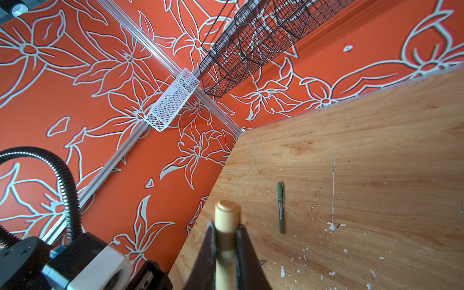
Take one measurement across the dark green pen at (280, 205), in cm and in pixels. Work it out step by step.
Physical span ≈ 13.2 cm
Edge pixels: (280, 182), (282, 233)
Apparent span = √((282 - 280)² + (233 - 182)²) = 51 px
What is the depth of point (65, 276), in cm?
11.2
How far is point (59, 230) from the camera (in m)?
0.533
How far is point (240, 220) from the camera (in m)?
0.090
